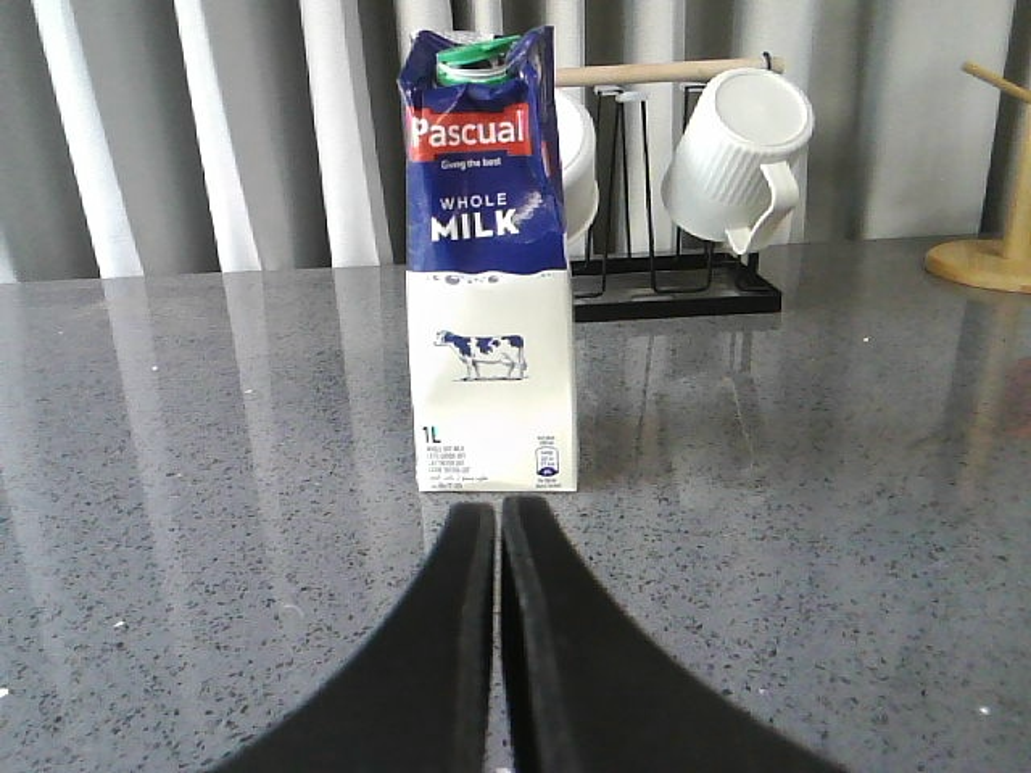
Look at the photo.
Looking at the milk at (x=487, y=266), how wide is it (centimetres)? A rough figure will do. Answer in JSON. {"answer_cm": 6}
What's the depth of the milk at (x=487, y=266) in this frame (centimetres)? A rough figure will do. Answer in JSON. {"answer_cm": 32}
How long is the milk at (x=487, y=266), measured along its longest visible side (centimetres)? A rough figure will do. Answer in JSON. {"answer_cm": 19}
